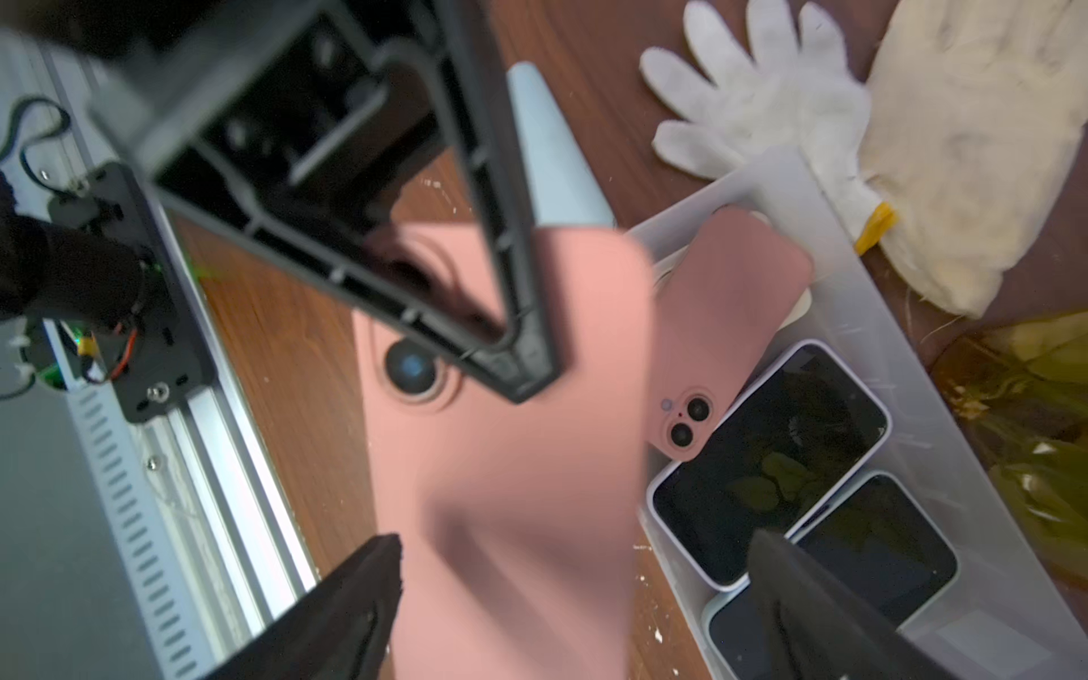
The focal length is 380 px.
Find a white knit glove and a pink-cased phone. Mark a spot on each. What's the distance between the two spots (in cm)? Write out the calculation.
White knit glove: at (980, 69), depth ~ 26.9 cm
Pink-cased phone: at (508, 489), depth ~ 10.2 cm
Gap across the image ~ 38.2 cm
Depth gap = 26.9 - 10.2 = 16.7 cm
Straight-line distance = sqrt(gap across the image**2 + depth gap**2) = sqrt(38.2**2 + 16.7**2) = 41.7 cm
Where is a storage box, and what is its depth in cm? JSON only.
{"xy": [999, 629], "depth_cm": 21.5}
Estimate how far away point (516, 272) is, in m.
0.078
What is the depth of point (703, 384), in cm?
24.5
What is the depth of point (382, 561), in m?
0.087
